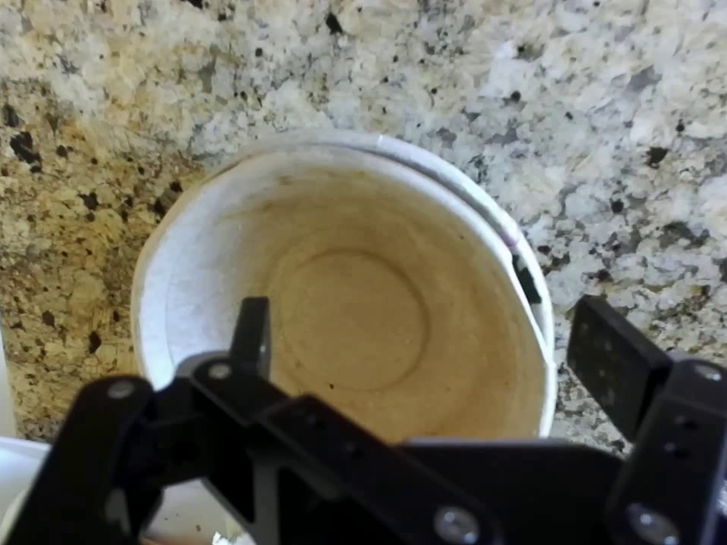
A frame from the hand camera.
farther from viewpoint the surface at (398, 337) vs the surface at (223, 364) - The surface at (398, 337).
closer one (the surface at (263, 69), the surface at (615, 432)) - The surface at (263, 69).
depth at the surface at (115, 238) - 34.4 cm.
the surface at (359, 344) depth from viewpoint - 31.9 cm.
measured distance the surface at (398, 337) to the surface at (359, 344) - 2.3 cm.
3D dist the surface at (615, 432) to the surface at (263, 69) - 29.1 cm.
